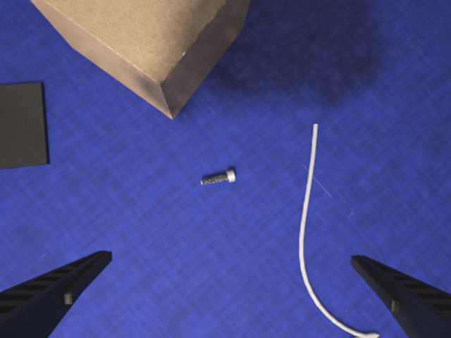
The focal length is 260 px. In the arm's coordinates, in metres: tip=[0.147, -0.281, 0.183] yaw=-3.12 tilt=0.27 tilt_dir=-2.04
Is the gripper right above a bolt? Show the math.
Bolt: pixel (220, 177)
Spot straight below the gripper: (212, 219)
Error right in the picture ≈ 0.007 m
Error up in the picture ≈ 0.041 m
Picture right, in the arm's axes = (cos(yaw), sin(yaw)) = (cos(-3.12), sin(-3.12)) = (-1.000, -0.022)
Picture up, in the arm's axes = (-sin(yaw), cos(yaw)) = (0.022, -1.000)
Move = error right * picture right + error up * picture up = 0.007 * (-1.000, -0.022) + 0.041 * (0.022, -1.000) = (-0.006, -0.041) m
New position = tip + move = (0.147, -0.281) + (-0.006, -0.041) = (0.141, -0.322) m
Distance to move = sqrt((-0.006)^2 + (-0.041)^2) = 0.041 m
Lined up (within 0.02 m)? 0.041 >= 0.02, so no
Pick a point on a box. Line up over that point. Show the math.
Box: pixel (150, 41)
Spot straight below the gripper: (212, 219)
Error right in the picture ≈ -0.048 m
Error up in the picture ≈ 0.128 m
Picture right, in the arm's axes = (cos(yaw), sin(yaw)) = (cos(-3.12), sin(-3.12)) = (-1.000, -0.022)
Picture up, in the arm's axes = (-sin(yaw), cos(yaw)) = (0.022, -1.000)
Move = error right * picture right + error up * picture up = -0.048 * (-1.000, -0.022) + 0.128 * (0.022, -1.000) = (0.051, -0.127) m
New position = tip + move = (0.147, -0.281) + (0.051, -0.127) = (0.198, -0.408) m
Distance to move = sqrt(0.051^2 + (-0.127)^2) = 0.137 m
Already lined up (within 0.02 m)? 0.137 >= 0.02, so no
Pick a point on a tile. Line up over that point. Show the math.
Tile: pixel (23, 126)
Spot straight below the gripper: (212, 219)
Error right in the picture ≈ -0.175 m
Error up in the picture ≈ 0.086 m
Picture right, in the arm's axes = (cos(yaw), sin(yaw)) = (cos(-3.12), sin(-3.12)) = (-1.000, -0.022)
Picture up, in the arm's axes = (-sin(yaw), cos(yaw)) = (0.022, -1.000)
Move = error right * picture right + error up * picture up = -0.175 * (-1.000, -0.022) + 0.086 * (0.022, -1.000) = (0.177, -0.082) m
New position = tip + move = (0.147, -0.281) + (0.177, -0.082) = (0.324, -0.363) m
Distance to move = sqrt(0.177^2 + (-0.082)^2) = 0.195 m
Already lined up (within 0.02 m)? 0.195 >= 0.02, so no
